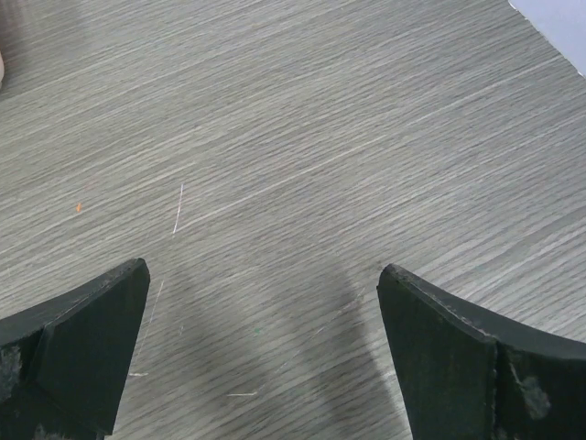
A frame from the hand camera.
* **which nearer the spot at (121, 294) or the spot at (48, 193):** spot at (121, 294)
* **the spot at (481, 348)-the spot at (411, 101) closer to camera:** spot at (481, 348)
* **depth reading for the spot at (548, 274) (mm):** 190
